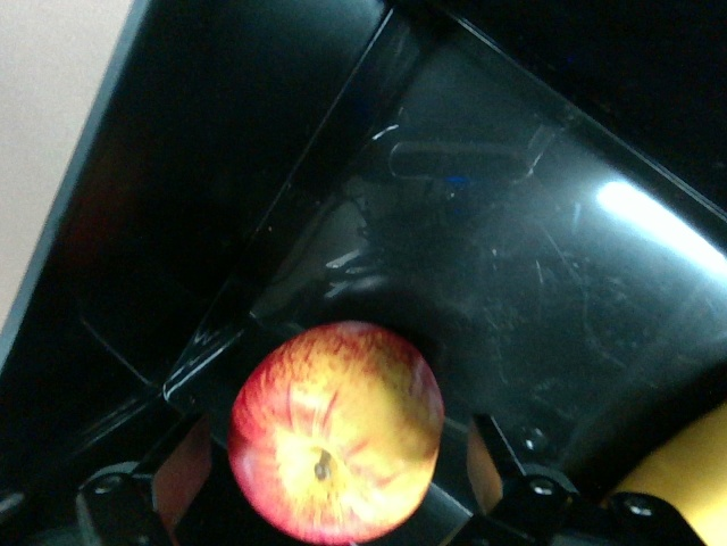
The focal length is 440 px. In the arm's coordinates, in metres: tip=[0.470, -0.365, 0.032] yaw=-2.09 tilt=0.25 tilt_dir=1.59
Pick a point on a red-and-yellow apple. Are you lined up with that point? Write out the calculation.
Red-and-yellow apple: pixel (336, 421)
Going straight down, the gripper lands at: (339, 444)
Gap right in the image ≈ 0.008 m
Gap up in the image ≈ 0.028 m
Image right, in the arm's axes = (cos(yaw), sin(yaw)) = (cos(-2.09), sin(-2.09)) = (-0.496, -0.868)
Image up, in the arm's axes = (-sin(yaw), cos(yaw)) = (0.868, -0.496)
Move = gap right × image right + gap up × image up = 0.008 × (-0.496, -0.868) + 0.028 × (0.868, -0.496) = (0.020, -0.021) m
New position = tip + move = (0.470, -0.365) + (0.020, -0.021) = (0.490, -0.386) m
Length of the move = √(0.020² + (-0.021)²) = 0.029 m
Lined up (within 0.02 m)? 0.029 ≥ 0.02, so no
